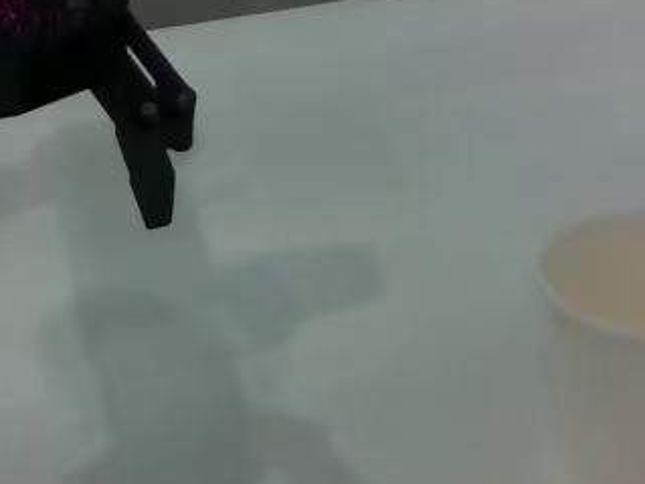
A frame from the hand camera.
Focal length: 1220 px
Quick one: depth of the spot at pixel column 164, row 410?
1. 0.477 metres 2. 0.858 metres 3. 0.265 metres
1
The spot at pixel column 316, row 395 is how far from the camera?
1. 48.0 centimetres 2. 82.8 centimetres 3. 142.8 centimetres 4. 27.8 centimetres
1
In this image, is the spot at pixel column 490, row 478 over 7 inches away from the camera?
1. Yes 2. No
1
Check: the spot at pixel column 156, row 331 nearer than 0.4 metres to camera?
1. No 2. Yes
1
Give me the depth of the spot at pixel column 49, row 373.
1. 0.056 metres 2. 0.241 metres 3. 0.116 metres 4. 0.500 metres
4
